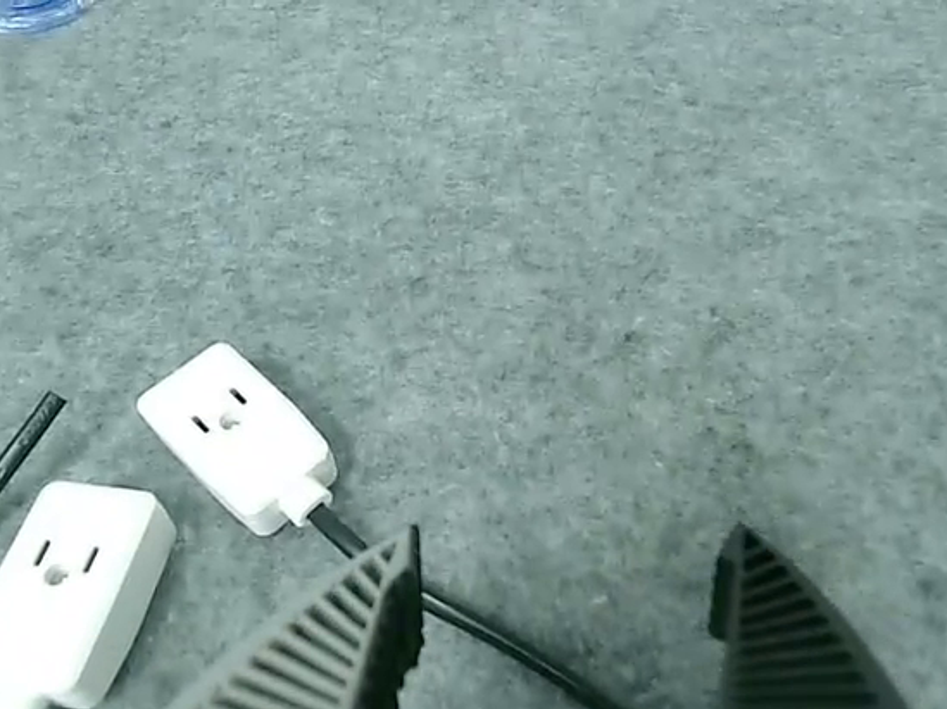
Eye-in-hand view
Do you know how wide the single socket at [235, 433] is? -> 30 mm
